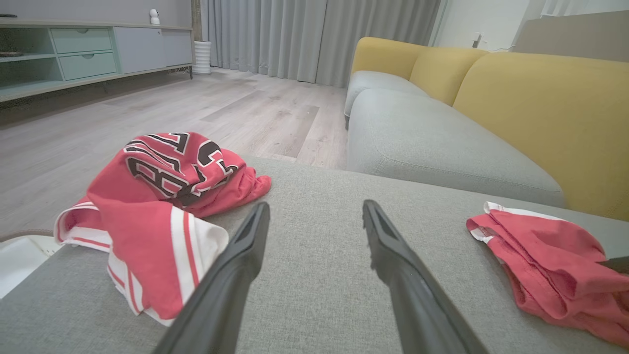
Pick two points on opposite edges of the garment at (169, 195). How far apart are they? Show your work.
Real size ≈ 15.8 cm
Endpoints: (110, 276), (210, 140)
Size in pixels = √((210 - 110)² + (276 - 140)²) = 169 px
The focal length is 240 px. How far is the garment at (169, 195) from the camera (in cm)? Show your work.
Depth = focal length × real size / size in pixels = 240 × 15.8 / 169 = 22.4 cm
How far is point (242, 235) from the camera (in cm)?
8.6
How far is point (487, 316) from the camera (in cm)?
21.0
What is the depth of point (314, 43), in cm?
330.2
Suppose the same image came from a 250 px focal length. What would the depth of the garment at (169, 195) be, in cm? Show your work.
Depth = focal length × real size / size in pixels = 250 × 15.8 / 169 = 23.4 cm
